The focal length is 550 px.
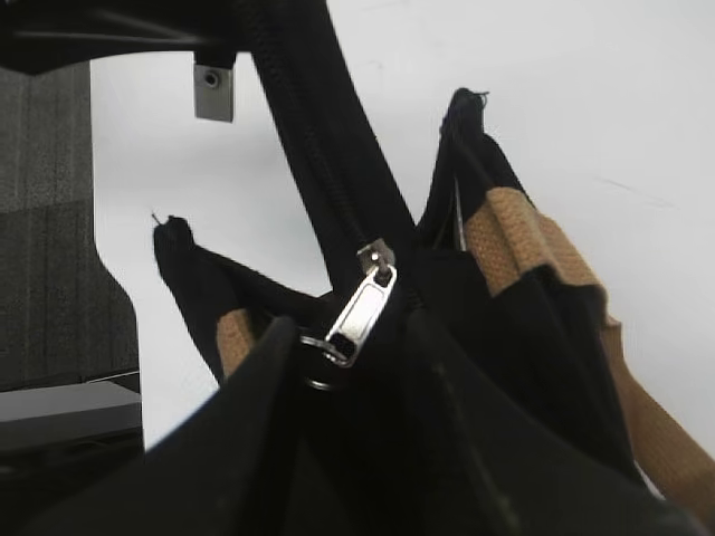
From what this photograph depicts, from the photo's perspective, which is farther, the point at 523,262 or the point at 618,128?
the point at 618,128

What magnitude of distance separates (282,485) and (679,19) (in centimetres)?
43.0

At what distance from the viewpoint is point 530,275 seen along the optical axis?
103mm

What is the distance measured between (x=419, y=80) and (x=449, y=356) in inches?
12.61

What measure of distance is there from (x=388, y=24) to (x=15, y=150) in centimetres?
110.0

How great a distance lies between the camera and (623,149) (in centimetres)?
35.7

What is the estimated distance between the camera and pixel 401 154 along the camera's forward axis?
366mm

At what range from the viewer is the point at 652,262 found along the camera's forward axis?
0.330m

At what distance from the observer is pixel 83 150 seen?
1182 millimetres

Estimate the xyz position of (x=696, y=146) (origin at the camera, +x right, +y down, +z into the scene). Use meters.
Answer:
(0.216, -0.065, 0.355)

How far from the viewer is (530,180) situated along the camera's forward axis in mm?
354

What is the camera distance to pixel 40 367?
101.7cm

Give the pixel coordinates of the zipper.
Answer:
[363, 314]

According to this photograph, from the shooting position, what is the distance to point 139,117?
15.59 inches

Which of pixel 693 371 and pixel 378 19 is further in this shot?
pixel 378 19

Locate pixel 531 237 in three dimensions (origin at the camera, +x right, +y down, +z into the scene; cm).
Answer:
(3.3, -0.2, 10.4)

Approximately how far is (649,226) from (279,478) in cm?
31.4

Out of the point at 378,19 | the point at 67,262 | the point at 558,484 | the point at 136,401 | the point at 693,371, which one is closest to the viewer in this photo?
the point at 558,484
